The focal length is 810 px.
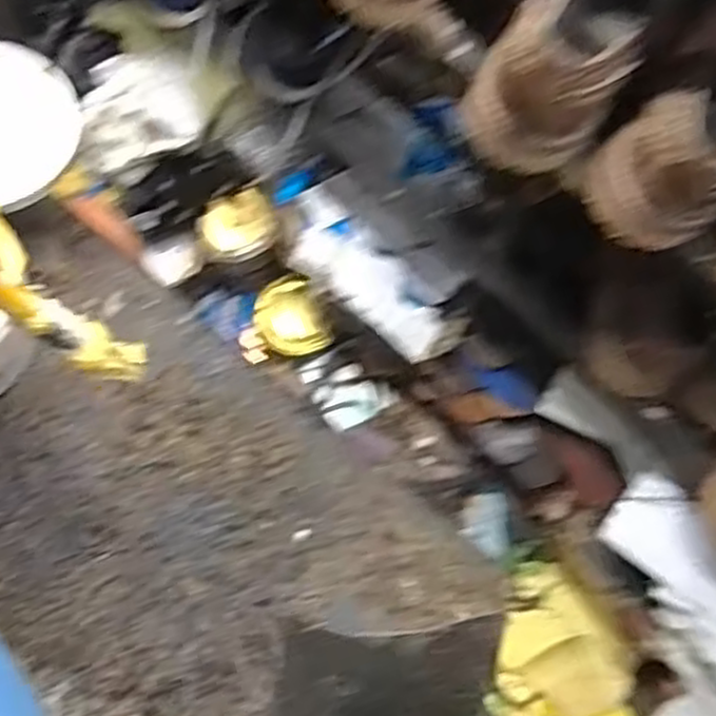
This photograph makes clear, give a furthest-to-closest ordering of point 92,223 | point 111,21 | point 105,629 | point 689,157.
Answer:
point 111,21 > point 92,223 > point 689,157 > point 105,629

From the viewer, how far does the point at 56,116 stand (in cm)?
49.1

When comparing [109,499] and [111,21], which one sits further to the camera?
[111,21]

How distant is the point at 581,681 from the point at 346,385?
17.67 inches

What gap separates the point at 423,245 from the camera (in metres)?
0.96

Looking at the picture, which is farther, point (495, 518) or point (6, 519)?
point (495, 518)

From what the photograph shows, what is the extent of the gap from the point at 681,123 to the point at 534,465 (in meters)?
0.51

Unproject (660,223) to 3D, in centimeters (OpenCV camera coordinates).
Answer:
(19.7, -8.9, 55.6)

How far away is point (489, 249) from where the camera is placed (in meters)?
0.93

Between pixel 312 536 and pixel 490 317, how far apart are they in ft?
1.57

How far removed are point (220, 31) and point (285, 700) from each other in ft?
2.55

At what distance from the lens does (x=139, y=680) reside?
44.8 cm

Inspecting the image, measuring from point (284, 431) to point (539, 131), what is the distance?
25.7cm

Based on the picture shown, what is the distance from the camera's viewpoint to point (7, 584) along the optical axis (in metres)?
0.45

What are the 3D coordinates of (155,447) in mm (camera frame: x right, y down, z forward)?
(-129, 57, 503)

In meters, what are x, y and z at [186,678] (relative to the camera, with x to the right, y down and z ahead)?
(-0.100, 0.184, 0.454)

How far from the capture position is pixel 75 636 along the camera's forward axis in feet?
1.47

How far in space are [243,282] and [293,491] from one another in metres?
0.57

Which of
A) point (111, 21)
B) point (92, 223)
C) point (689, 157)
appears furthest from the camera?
point (111, 21)

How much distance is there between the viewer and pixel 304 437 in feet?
1.76

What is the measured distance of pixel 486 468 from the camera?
1009mm

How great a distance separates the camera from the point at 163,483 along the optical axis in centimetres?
49.5

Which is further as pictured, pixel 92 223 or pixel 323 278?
pixel 323 278
